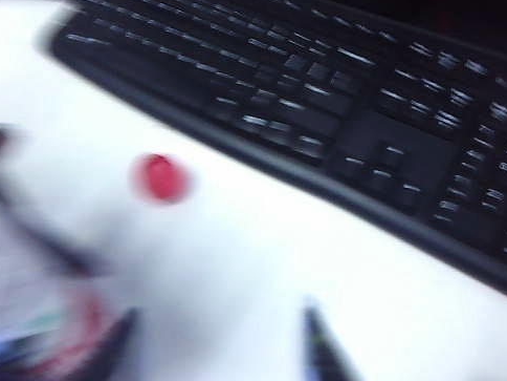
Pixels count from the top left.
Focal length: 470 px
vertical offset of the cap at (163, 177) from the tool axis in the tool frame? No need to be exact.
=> 4 inches down
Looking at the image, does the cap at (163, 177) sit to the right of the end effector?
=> no
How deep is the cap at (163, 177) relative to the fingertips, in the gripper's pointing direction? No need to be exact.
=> 8 inches
